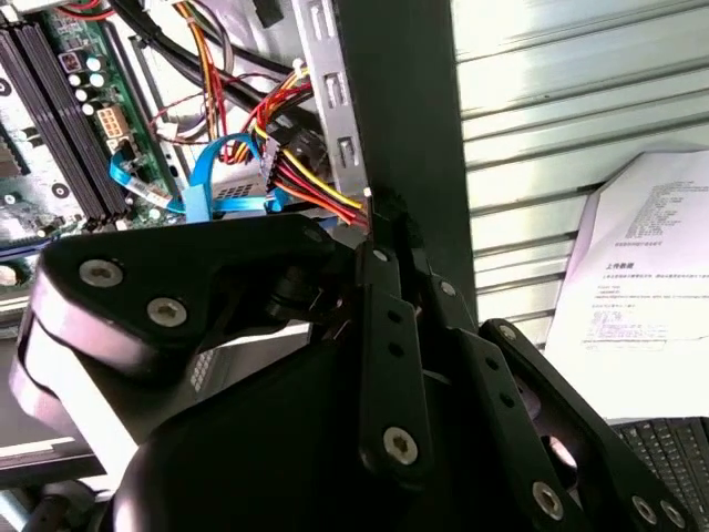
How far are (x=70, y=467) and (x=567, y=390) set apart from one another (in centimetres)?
26.7

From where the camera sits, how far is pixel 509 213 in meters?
0.36

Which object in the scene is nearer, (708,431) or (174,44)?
(174,44)

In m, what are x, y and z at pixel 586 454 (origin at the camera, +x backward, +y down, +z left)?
(-0.092, 0.041, -0.050)

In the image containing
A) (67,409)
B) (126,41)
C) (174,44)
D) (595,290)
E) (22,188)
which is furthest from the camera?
(595,290)

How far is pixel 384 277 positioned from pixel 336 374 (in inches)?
1.44

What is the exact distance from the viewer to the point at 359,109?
152mm

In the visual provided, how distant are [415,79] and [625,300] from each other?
36.1 centimetres

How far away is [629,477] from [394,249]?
8.2 centimetres

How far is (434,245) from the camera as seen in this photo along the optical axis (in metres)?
0.18

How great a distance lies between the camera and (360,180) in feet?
0.55

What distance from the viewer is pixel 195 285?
0.260ft

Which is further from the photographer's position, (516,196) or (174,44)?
(516,196)

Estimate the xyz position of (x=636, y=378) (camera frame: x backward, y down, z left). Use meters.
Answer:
(-0.461, 0.122, -0.301)

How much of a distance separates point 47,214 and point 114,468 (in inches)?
13.51

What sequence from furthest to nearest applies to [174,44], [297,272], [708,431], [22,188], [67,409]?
[708,431] > [22,188] > [174,44] > [297,272] > [67,409]

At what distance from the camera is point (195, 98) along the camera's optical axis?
0.998 ft

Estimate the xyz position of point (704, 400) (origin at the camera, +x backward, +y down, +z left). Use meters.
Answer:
(-0.488, 0.154, -0.395)

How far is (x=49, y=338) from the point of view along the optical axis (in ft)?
0.23

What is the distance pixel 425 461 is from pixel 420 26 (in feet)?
0.42

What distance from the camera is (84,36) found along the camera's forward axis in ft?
0.90

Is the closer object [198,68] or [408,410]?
[408,410]

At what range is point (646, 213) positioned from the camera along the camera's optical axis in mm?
357
